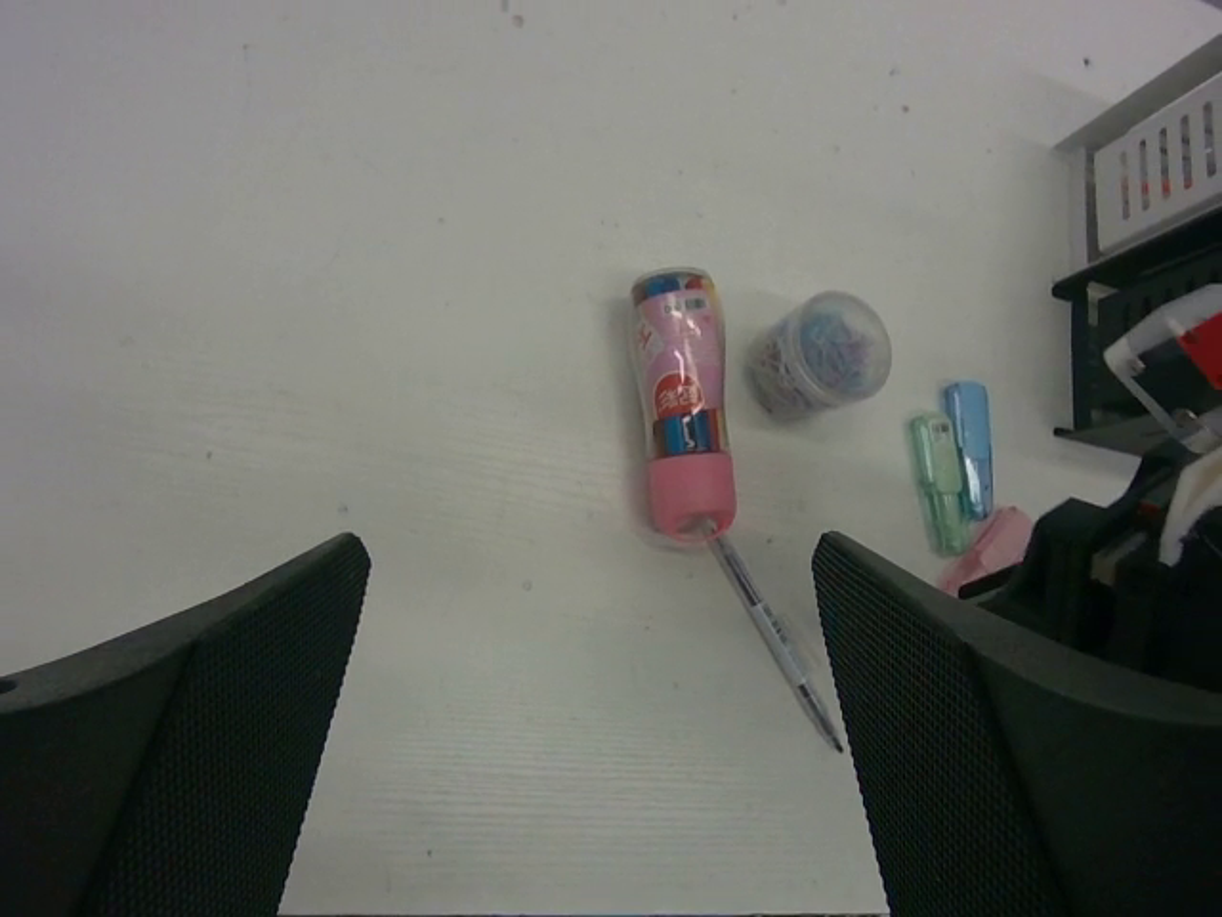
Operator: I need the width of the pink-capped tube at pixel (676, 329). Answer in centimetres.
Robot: Roughly 4.0 cm.
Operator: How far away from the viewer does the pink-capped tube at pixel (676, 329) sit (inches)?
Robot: Roughly 14.3 in.
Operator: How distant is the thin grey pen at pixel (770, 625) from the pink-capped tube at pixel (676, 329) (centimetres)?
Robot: 16.2 cm or so.
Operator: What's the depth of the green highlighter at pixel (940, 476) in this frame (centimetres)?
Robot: 43.5 cm, roughly.
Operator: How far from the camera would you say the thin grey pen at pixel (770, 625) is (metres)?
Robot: The depth is 0.392 m.
